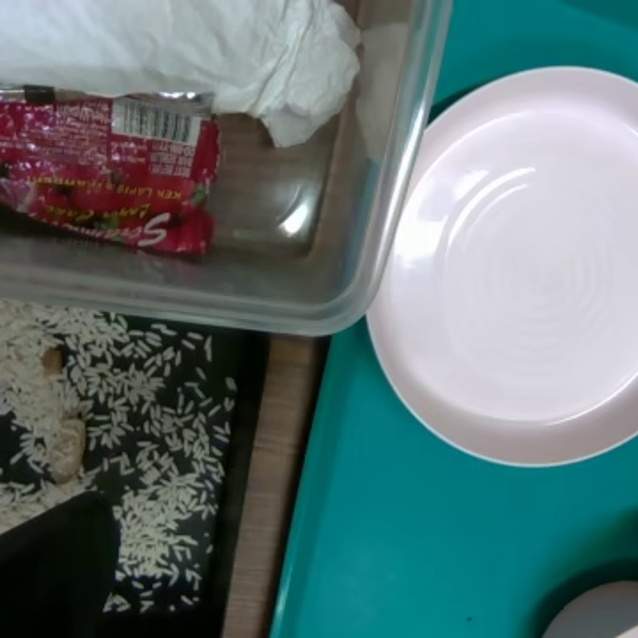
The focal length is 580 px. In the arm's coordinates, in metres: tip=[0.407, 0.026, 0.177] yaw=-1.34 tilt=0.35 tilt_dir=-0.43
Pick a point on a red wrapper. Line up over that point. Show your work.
Red wrapper: pixel (96, 162)
Going straight down, the gripper lands at: (309, 326)
Offset right in the image ≈ -0.083 m
Offset up in the image ≈ 0.071 m
Image right, in the arm's axes = (cos(yaw), sin(yaw)) = (cos(-1.34), sin(-1.34)) = (0.229, -0.973)
Image up, in the arm's axes = (-sin(yaw), cos(yaw)) = (0.973, 0.229)
Move = offset right × image right + offset up × image up = -0.083 × (0.229, -0.973) + 0.071 × (0.973, 0.229) = (0.050, 0.097) m
Goal = tip + move = (0.407, 0.026) + (0.050, 0.097) = (0.457, 0.123) m
Distance to move = √(0.050² + 0.097²) = 0.109 m
Lined up already (within 0.02 m)? 0.109 ≥ 0.02, so no
